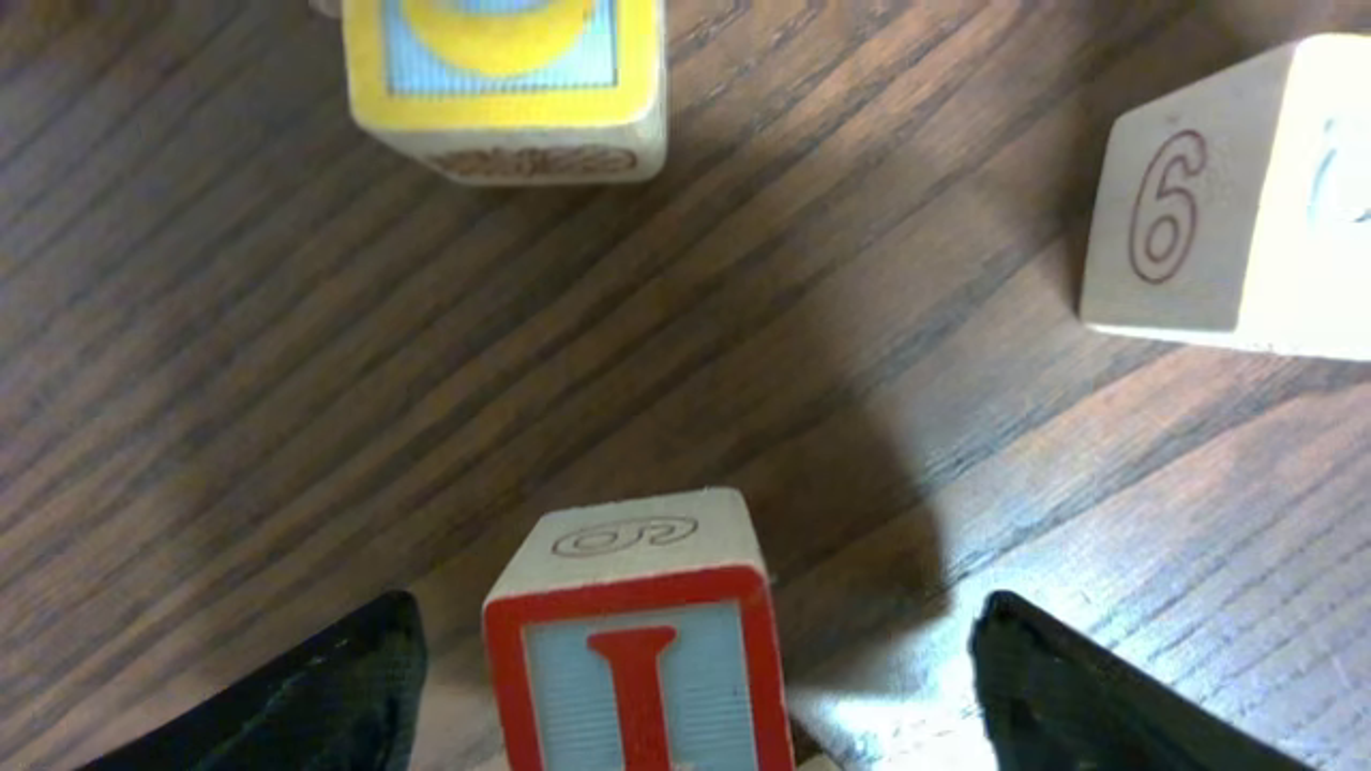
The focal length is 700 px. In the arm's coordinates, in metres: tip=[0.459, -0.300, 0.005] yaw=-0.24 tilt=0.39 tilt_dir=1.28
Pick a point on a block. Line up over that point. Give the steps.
Block: at (630, 628)
Where the gripper would land: (683, 633)
Offset right in the picture ≈ -0.006 m
Offset up in the picture ≈ 0.011 m
Picture right, in the arm's axes = (cos(yaw), sin(yaw)) = (cos(-0.24), sin(-0.24)) = (0.971, -0.238)
Picture up, in the arm's axes = (-sin(yaw), cos(yaw)) = (0.238, 0.971)
Move = offset right × picture right + offset up × picture up = -0.006 × (0.971, -0.238) + 0.011 × (0.238, 0.971) = (-0.003, 0.012) m
Target = tip + move = (0.459, -0.300) + (-0.003, 0.012) = (0.456, -0.288) m
Length of the move = √((-0.003)² + 0.012²) = 0.012 m
Lined up already (within 0.02 m)? 0.012 < 0.02, so yes
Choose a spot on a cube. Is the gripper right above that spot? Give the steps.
Cube: at (506, 86)
Where the gripper would land: (683, 633)
Offset right in the picture ≈ -0.018 m
Offset up in the picture ≈ 0.064 m
Picture right, in the arm's axes = (cos(yaw), sin(yaw)) = (cos(-0.24), sin(-0.24)) = (0.971, -0.238)
Picture up, in the arm's axes = (-sin(yaw), cos(yaw)) = (0.238, 0.971)
Move = offset right × picture right + offset up × picture up = -0.018 × (0.971, -0.238) + 0.064 × (0.238, 0.971) = (-0.002, 0.066) m
Target = tip + move = (0.459, -0.300) + (-0.002, 0.066) = (0.457, -0.234) m
Length of the move = √((-0.002)² + 0.066²) = 0.066 m
Lined up (within 0.02 m)? 0.066 ≥ 0.02, so no
